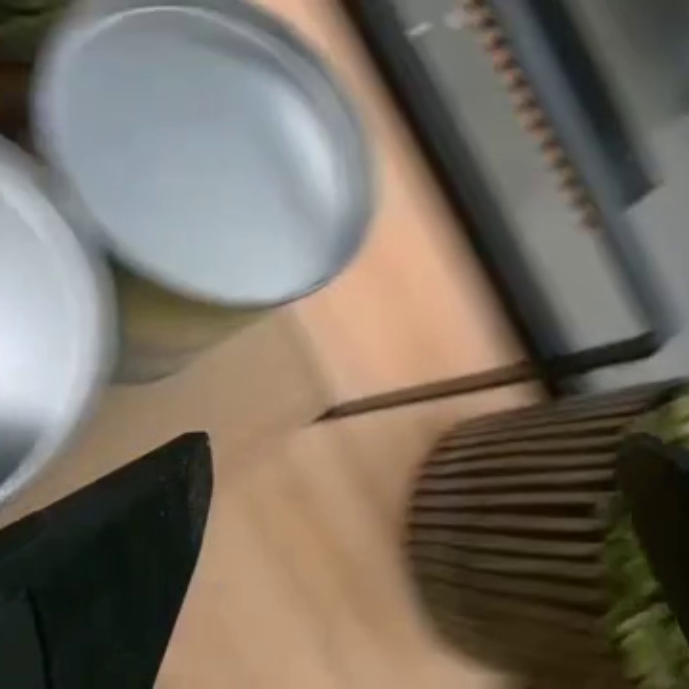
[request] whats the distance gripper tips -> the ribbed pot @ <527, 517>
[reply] 5.6 in
